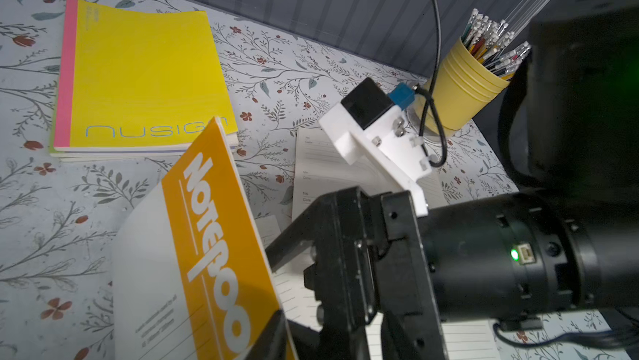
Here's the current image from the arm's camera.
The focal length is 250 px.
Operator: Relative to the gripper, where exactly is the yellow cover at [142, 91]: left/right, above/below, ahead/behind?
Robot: left 0.20 m, up 0.05 m and forward 0.21 m
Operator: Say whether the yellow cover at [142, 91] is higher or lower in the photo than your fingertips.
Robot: higher
